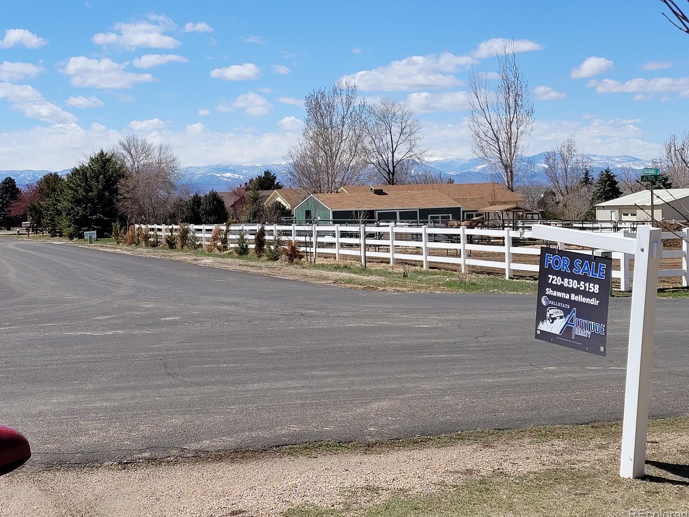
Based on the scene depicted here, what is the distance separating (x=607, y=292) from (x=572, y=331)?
0.47 m

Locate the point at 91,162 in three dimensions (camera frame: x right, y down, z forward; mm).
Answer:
(-22456, -8494, 60901)

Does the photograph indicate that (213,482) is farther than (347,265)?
No

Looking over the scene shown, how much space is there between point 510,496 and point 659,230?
2.07 m

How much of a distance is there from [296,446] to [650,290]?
3078 millimetres

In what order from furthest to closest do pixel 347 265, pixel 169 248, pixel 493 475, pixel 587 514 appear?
pixel 169 248 → pixel 347 265 → pixel 493 475 → pixel 587 514

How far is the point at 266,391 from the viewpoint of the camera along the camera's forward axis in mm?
7441

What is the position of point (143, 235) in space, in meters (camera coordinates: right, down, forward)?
(-12.62, -1.45, 43.00)

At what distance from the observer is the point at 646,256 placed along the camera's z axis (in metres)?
4.69

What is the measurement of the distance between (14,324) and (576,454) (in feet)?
34.3

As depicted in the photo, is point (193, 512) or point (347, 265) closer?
point (193, 512)

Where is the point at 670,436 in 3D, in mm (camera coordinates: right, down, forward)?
(2782, 1519, 5842)

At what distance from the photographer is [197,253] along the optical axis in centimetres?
3363

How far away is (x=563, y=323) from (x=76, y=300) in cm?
1326

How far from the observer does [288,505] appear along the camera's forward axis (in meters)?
4.63

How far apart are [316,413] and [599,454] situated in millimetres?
2630

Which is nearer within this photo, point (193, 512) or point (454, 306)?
point (193, 512)

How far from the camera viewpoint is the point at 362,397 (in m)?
7.19

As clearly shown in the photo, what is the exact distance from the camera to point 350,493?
15.8 feet

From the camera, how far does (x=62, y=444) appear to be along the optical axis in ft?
19.5

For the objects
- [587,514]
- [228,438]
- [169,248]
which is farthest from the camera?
[169,248]

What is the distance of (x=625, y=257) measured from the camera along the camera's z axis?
16011mm

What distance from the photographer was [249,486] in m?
5.01
